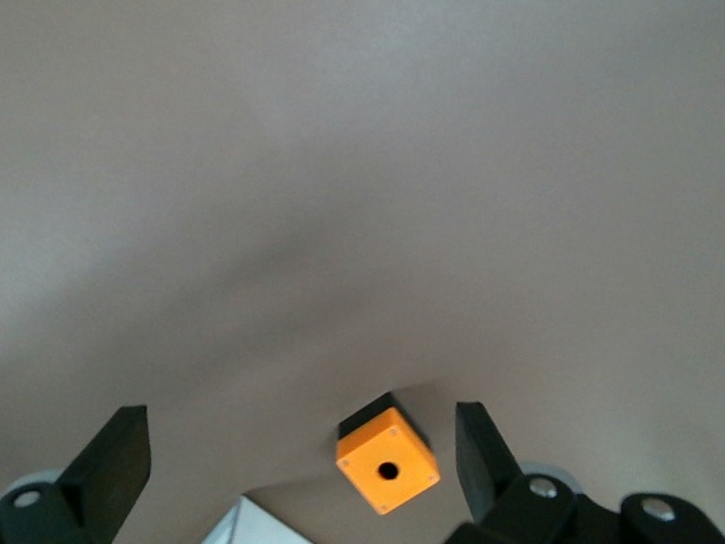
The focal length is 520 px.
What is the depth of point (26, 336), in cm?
55.5
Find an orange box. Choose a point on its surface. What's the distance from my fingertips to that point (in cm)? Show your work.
Where the fingertips would meet: at (302, 412), depth ~ 16.4 cm
Orange box: at (385, 456), depth ~ 50.5 cm
Forward = object depth - fingertip depth = 50.5 - 16.4 = 34.1 cm
Right of the fingertips ~ 5.8 cm
Down from the fingertips ~ 16.8 cm
Total distance = sqrt(forward**2 + right**2 + down**2) = sqrt(34.1**2 + 5.8**2 + 16.8**2) = 38.5 cm
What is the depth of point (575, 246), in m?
0.521
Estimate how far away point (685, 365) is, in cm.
54.5
